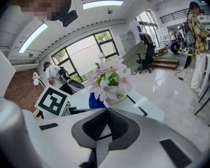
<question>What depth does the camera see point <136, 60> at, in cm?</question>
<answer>Roughly 228.0 cm from the viewpoint.</answer>
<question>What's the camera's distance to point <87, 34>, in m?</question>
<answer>Estimated at 2.310 m.</answer>
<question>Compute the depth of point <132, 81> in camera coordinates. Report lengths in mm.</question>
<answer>Somewhere near 1818 mm.</answer>
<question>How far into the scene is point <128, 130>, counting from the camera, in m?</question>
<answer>Approximately 0.046 m.</answer>
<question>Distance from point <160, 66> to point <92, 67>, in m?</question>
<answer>roughly 3.234 m</answer>
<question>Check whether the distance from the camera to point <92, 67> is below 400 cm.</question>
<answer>Yep</answer>
